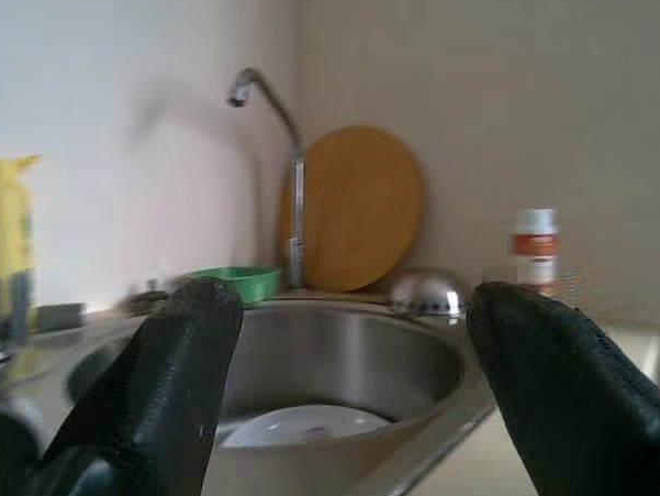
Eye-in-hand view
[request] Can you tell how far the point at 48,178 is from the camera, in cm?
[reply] About 51.6 centimeters from the camera.
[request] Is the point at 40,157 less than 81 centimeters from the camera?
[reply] Yes
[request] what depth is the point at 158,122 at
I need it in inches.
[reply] Close to 25.0 inches.
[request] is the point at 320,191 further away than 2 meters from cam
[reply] No
